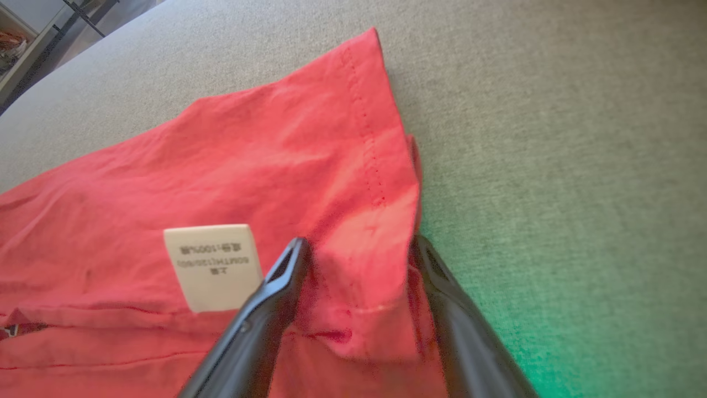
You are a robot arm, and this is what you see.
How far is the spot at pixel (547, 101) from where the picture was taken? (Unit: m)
0.101 metres
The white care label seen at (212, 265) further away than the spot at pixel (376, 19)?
No
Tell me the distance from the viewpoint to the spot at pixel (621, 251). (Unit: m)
0.079 metres
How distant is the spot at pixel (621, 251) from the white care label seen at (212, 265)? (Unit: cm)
12.3 centimetres
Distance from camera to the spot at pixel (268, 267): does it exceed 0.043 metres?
Yes
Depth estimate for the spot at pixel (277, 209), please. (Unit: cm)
10.4 centimetres
